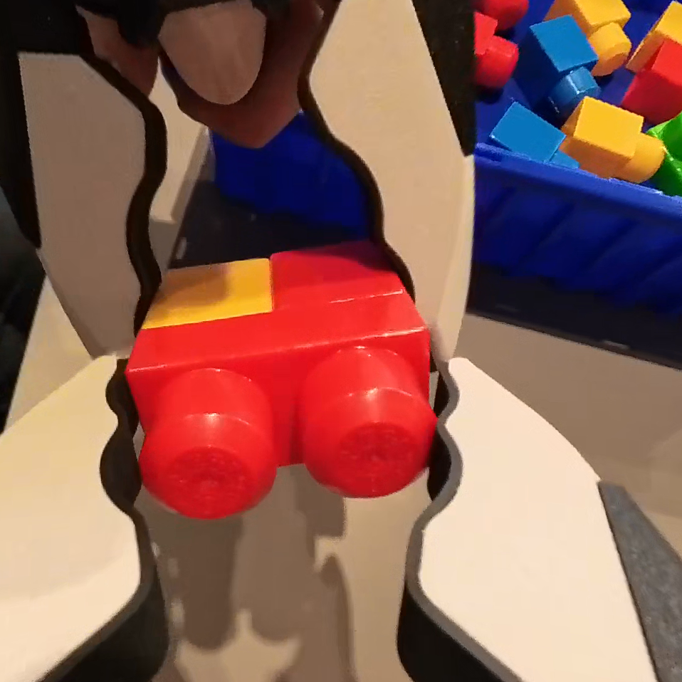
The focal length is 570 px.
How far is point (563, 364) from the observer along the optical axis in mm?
355

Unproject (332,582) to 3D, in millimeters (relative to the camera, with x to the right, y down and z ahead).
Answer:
(-6, 128, 287)

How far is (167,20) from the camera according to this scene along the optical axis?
0.141 metres

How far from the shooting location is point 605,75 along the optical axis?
42.4 centimetres

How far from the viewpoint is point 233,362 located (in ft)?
0.382

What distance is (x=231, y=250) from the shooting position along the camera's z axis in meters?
0.348

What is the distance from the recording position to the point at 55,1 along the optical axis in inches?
4.75

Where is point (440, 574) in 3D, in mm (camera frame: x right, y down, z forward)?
(12, 31, 73)

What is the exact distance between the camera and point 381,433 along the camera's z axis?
0.347ft

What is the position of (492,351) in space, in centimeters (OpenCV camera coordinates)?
(8.7, 1.0, 35.1)

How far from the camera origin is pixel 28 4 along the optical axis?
0.120m

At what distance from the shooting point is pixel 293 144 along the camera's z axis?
30.2 centimetres
